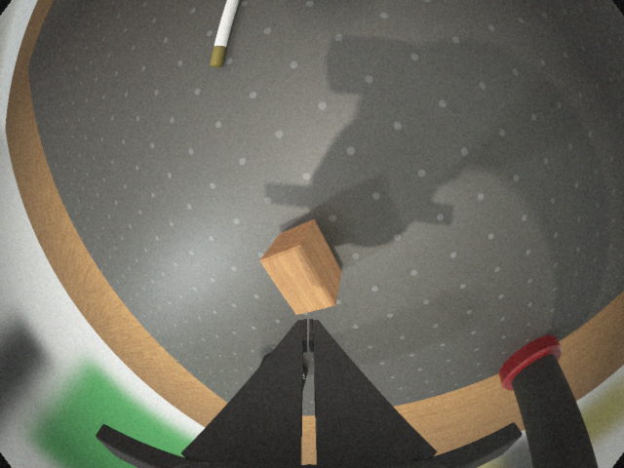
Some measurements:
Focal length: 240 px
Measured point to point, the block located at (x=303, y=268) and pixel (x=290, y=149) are 7.3 cm apart.
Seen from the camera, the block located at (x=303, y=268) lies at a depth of 12.8 cm.
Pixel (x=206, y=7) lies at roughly 10.1 cm from the camera.
